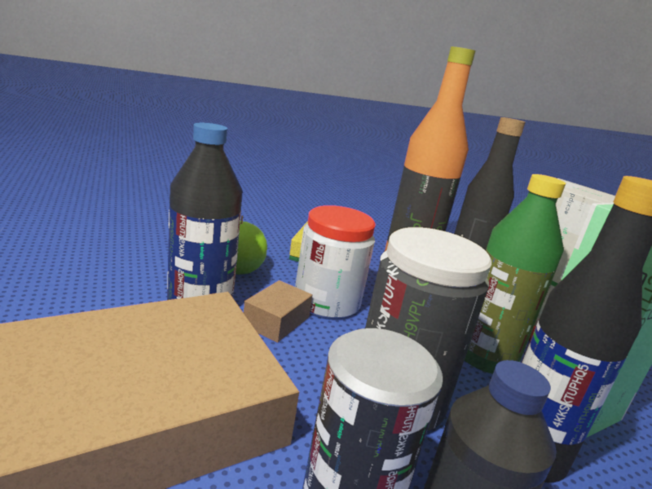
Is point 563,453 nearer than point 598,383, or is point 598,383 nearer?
point 598,383

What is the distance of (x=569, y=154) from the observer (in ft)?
6.97

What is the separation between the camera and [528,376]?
261 mm

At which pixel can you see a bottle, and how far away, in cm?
(436, 154), 57.1 cm

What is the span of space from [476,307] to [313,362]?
0.17m

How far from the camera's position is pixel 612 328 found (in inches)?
11.83

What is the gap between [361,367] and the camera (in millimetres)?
251

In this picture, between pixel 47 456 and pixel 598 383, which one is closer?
pixel 47 456

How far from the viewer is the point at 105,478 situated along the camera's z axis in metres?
0.27

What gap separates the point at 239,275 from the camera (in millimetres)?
578

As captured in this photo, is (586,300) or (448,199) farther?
(448,199)

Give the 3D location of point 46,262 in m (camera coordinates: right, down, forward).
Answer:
(-0.325, 0.020, 0.535)

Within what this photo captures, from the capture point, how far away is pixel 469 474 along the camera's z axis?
0.26 meters

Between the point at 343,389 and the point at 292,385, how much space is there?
3.80 inches

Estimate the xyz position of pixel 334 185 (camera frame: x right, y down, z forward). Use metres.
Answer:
(0.019, -0.131, 1.026)

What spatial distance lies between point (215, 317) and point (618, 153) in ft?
8.88

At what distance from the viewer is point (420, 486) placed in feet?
1.09

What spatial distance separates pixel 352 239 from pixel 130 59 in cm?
244.0
